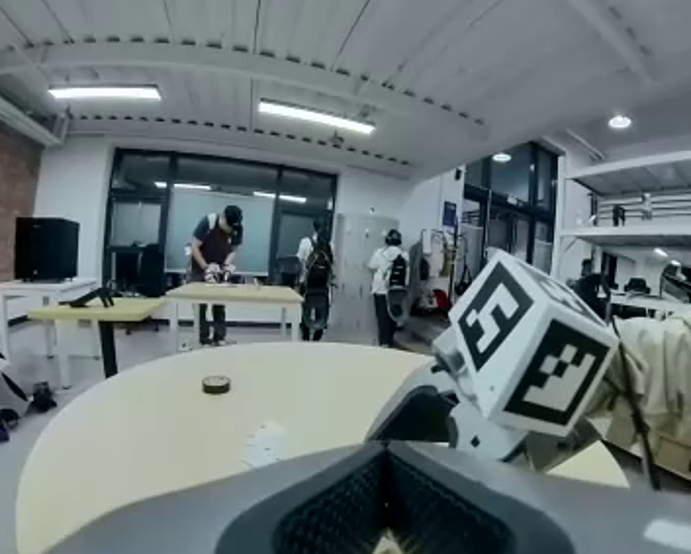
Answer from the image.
Not the pixel distance, the real one: how far is point (462, 196) from point (149, 353)?
About 5.51 meters.

Looking at this photo, what's the depth of point (134, 228)?
About 4.21 meters.

Which is more close to camera, point (437, 425) or point (451, 161)?
Point (437, 425).

